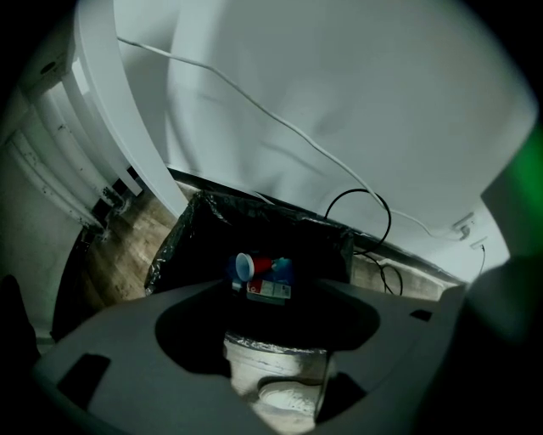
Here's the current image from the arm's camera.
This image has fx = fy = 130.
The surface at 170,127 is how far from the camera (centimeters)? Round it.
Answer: Maybe 31cm.
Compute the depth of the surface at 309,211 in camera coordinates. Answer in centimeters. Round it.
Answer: Looks like 44cm.
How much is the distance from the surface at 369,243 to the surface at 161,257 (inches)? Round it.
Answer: That's roughly 24in.
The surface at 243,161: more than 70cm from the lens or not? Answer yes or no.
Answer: No
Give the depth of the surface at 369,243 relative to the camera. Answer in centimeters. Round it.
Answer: It's roughly 44cm from the lens.
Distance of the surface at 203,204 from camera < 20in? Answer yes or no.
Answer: Yes
